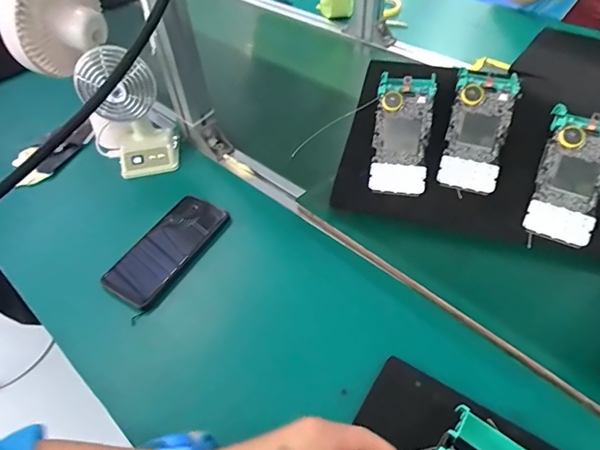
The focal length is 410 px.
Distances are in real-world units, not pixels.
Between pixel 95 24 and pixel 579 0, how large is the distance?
37.01 inches

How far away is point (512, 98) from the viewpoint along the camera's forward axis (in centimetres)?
49.9

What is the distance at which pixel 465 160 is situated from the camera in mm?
501

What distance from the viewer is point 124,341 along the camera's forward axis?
638mm

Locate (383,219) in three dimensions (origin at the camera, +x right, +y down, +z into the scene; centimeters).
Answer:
(10.5, -0.7, 51.0)

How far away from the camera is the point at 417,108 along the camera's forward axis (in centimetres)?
51.4

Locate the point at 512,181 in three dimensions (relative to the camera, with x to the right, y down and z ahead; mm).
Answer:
(251, -52, 482)

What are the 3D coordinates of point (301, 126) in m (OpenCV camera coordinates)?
(0.003, -0.241, 0.994)

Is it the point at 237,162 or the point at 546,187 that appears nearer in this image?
the point at 546,187

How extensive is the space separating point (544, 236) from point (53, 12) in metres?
0.668

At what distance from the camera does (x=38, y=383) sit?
1298 millimetres

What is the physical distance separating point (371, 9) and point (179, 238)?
0.589 m

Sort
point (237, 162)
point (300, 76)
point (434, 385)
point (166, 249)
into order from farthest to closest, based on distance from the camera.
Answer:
point (300, 76)
point (166, 249)
point (237, 162)
point (434, 385)

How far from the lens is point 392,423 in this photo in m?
0.370

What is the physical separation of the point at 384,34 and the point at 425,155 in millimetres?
463

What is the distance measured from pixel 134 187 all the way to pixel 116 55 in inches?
7.55

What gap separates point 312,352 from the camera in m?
0.676

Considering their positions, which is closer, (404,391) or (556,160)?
(404,391)

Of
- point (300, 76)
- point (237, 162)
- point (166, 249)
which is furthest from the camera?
point (300, 76)

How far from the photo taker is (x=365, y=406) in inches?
14.82

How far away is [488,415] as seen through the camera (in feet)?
1.163

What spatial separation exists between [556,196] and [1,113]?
102.2 cm

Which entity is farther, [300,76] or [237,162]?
[300,76]
